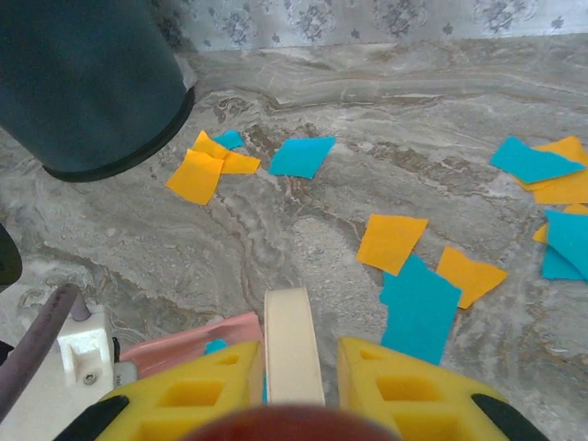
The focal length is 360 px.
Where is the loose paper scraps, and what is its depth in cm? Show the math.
Location: (390, 240)
Endpoints: (364, 230), (414, 248)
Span in pixels = sqrt((414 - 364)^2 + (248 - 230)^2) = 53 px
True span: about 4.5 cm
Depth = focal length * true span / span in pixels = 360 * 4.5 / 53 = 30.6 cm
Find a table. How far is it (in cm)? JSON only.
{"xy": [276, 220], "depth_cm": 35.3}
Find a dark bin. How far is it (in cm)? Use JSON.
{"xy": [83, 73], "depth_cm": 36.0}
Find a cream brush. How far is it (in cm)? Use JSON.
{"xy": [293, 340], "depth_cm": 15.5}
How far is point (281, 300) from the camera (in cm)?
16.7
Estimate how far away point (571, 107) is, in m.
0.35
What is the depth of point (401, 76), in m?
0.43
